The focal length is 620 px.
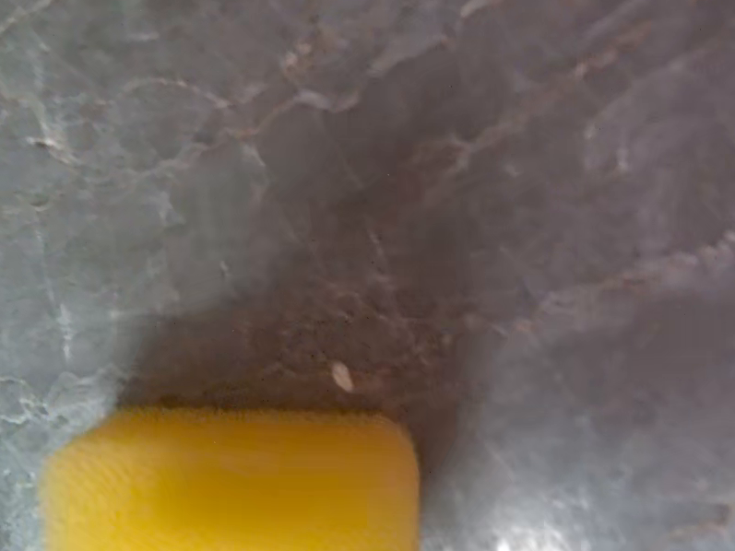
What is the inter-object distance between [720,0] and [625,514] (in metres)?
0.095

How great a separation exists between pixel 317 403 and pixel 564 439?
51 millimetres

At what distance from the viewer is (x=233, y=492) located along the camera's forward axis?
10.1cm

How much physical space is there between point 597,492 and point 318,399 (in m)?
0.060

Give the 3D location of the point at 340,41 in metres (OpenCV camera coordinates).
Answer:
(-0.006, -0.044, 0.129)

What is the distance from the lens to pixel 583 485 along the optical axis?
0.137 metres

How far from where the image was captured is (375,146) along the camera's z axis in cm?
13.0

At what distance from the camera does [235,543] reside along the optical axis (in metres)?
0.098

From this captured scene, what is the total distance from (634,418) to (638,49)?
0.223 ft

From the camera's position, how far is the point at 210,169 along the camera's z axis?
5.12 inches

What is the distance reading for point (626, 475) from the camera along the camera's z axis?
5.39 inches

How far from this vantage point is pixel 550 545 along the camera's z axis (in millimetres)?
138

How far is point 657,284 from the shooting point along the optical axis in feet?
0.439

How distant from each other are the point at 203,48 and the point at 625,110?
0.278 feet

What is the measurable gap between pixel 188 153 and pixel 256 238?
22mm

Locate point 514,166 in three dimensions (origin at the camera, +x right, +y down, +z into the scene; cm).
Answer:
(2.8, -2.0, 13.1)

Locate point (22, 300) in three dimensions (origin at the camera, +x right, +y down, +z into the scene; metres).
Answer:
(-0.079, 0.005, 0.131)

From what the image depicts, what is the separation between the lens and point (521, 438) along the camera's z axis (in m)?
0.136
